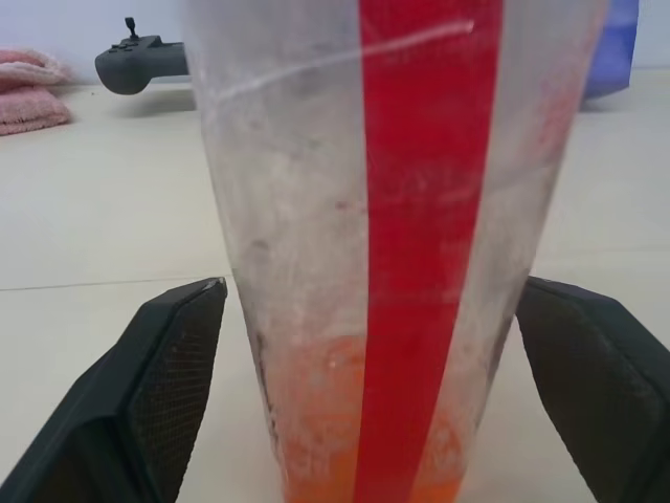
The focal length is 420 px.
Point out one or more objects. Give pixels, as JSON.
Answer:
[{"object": "bottle", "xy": [387, 241]}]

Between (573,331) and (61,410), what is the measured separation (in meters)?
0.082

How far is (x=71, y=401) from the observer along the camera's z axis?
0.186 feet

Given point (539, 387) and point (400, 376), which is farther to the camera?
point (539, 387)

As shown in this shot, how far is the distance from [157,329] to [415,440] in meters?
0.047

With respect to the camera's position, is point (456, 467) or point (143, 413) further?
point (456, 467)

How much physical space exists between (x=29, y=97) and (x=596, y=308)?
1.731ft

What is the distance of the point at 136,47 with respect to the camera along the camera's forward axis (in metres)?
0.401

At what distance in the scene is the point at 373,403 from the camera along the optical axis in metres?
0.065

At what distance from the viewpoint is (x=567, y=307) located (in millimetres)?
75

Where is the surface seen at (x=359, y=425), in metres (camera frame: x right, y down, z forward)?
(0.004, 0.028, 0.067)

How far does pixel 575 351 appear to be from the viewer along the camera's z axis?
0.073 m

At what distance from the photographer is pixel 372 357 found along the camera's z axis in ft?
0.201

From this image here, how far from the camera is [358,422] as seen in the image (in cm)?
6.7

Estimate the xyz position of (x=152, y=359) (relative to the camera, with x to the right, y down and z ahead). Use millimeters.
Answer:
(-28, 16, 62)

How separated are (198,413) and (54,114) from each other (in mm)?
444

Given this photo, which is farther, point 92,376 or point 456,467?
point 456,467

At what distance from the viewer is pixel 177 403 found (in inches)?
2.70
